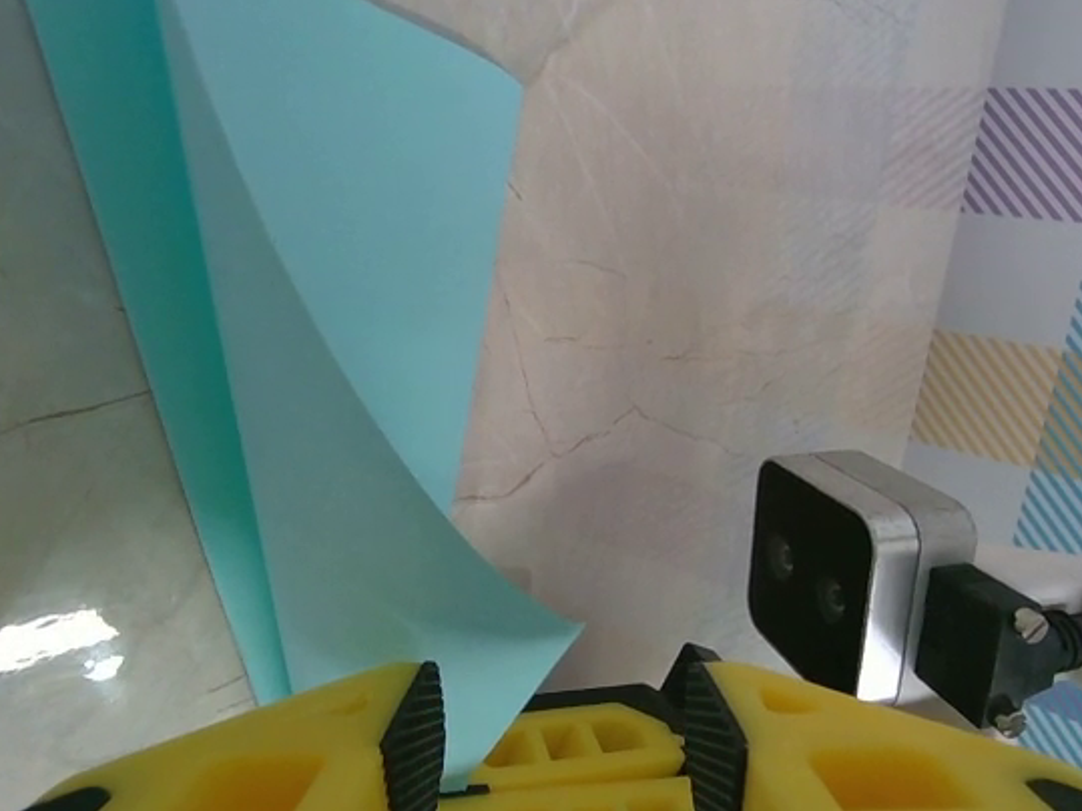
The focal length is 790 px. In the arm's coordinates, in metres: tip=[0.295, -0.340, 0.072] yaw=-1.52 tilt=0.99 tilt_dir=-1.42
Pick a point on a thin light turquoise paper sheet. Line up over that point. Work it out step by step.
Thin light turquoise paper sheet: at (352, 139)
Going straight down, the gripper lands at: (323, 591)
Offset right in the picture ≈ 0.023 m
Offset up in the picture ≈ 0.061 m
Picture right, in the arm's axes = (cos(yaw), sin(yaw)) = (cos(-1.52), sin(-1.52)) = (0.051, -0.999)
Picture up, in the arm's axes = (-sin(yaw), cos(yaw)) = (0.999, 0.051)
Move = offset right × picture right + offset up × picture up = 0.023 × (0.051, -0.999) + 0.061 × (0.999, 0.051) = (0.062, -0.020) m
Goal = tip + move = (0.295, -0.340) + (0.062, -0.020) = (0.357, -0.360) m
Distance to move = √(0.062² + (-0.020)²) = 0.065 m
Already lined up (within 0.02 m)? 0.065 ≥ 0.02, so no
